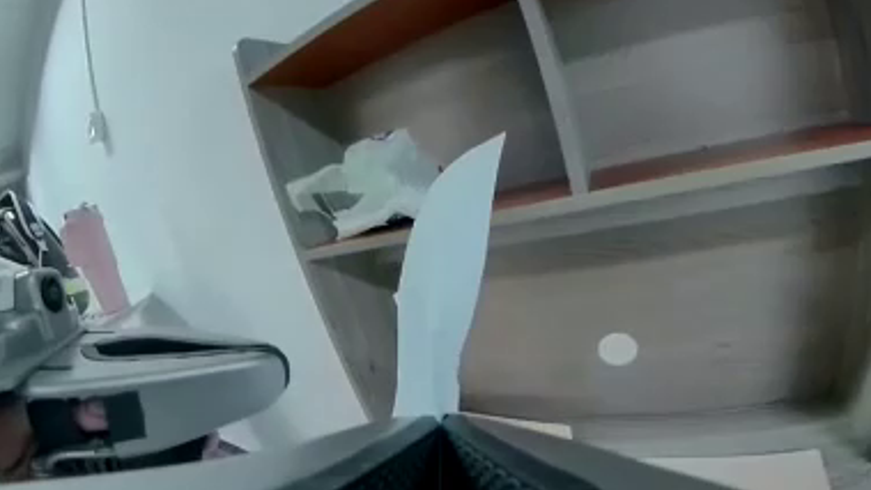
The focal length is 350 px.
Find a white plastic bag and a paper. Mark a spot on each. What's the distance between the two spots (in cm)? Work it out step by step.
White plastic bag: at (384, 180), depth ≈ 31.1 cm
Paper: at (440, 270), depth ≈ 13.2 cm
Offset across the image ≈ 9.1 cm
Depth offset = 31.1 - 13.2 = 17.9 cm
Total distance = sqrt(offset across the image^2 + depth offset^2) = sqrt(9.1^2 + 17.9^2) = 20.1 cm
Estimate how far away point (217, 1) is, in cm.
49.2
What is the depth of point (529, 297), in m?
0.43
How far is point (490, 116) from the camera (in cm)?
38.0
